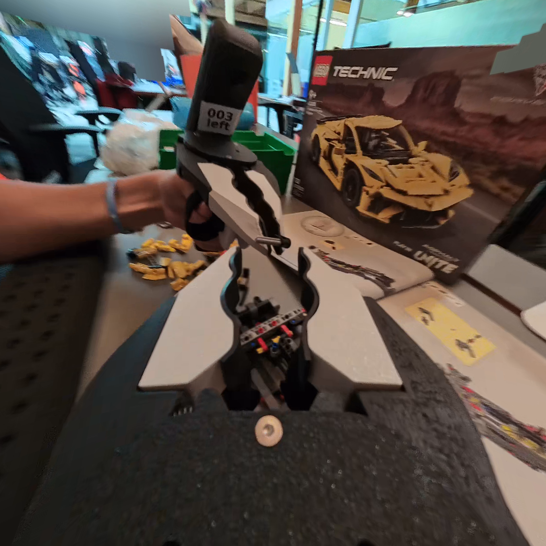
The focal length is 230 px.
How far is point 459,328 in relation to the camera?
0.276 m

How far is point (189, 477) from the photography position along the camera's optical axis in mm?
43

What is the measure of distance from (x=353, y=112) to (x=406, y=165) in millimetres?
132

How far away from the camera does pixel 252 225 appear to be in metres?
0.162

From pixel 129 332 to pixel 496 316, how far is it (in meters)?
0.449

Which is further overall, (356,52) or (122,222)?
(356,52)

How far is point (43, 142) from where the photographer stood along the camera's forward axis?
3.313ft

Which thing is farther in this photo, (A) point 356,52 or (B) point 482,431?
(A) point 356,52

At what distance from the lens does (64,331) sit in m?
0.215

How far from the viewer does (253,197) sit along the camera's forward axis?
8.06 inches

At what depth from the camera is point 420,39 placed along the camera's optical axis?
137.89 inches

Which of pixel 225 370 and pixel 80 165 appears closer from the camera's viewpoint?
pixel 225 370

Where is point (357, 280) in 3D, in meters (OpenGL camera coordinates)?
(0.109, -0.010, -0.297)

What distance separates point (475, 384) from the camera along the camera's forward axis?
0.735 feet

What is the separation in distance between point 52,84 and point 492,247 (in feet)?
19.289

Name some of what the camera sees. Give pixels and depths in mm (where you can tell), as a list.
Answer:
- Lego box (399, 153): 343 mm
- chassis (272, 328): 227 mm
- green bin (266, 150)

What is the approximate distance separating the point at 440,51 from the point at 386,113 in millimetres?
79

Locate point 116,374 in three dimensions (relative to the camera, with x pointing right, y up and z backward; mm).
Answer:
(-44, -29, -65)
